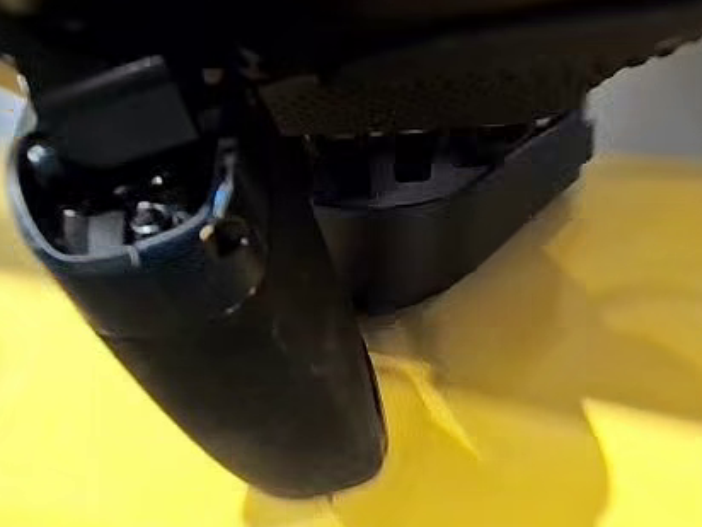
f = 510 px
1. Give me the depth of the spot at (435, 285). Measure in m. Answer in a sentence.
From the viewpoint of this photo, the spot at (435, 285) is 0.179 m away.
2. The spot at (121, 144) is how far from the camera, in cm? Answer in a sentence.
In camera coordinates, the spot at (121, 144) has a depth of 6.1 cm.
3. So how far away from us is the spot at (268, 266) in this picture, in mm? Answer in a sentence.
From the viewpoint of this photo, the spot at (268, 266) is 64 mm away.
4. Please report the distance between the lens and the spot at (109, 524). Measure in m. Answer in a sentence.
From where the picture was taken, the spot at (109, 524) is about 0.099 m away.
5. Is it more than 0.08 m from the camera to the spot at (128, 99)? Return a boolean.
False
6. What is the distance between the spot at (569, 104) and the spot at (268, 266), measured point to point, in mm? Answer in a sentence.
The straight-line distance between the spot at (569, 104) and the spot at (268, 266) is 41 mm.
